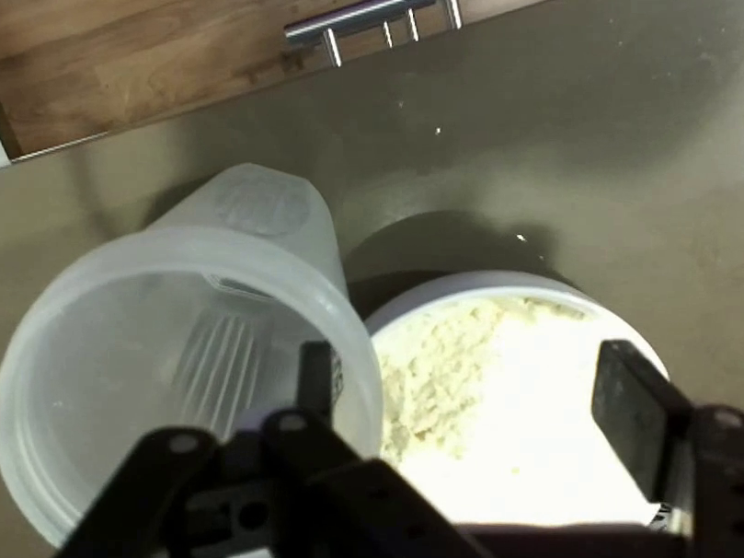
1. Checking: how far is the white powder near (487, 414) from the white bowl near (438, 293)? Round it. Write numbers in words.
six centimetres
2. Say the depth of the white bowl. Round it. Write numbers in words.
twenty-eight centimetres
